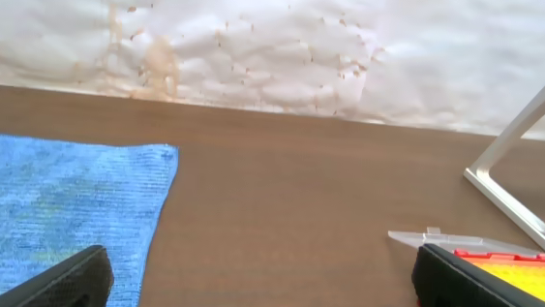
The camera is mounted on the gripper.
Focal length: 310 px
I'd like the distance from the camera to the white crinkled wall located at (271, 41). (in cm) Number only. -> 56.5
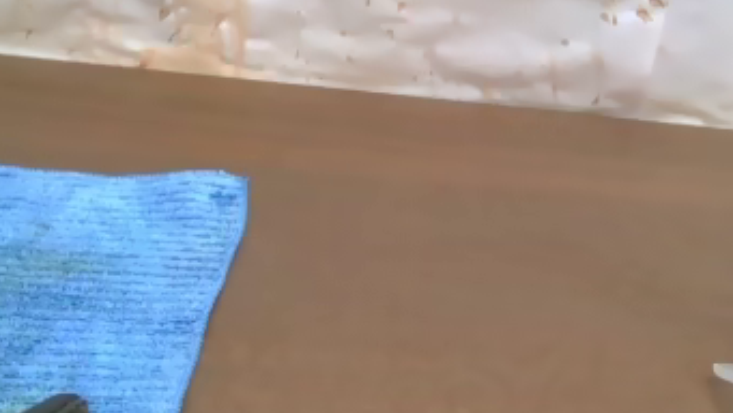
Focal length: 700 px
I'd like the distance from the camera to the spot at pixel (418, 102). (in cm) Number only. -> 60.7
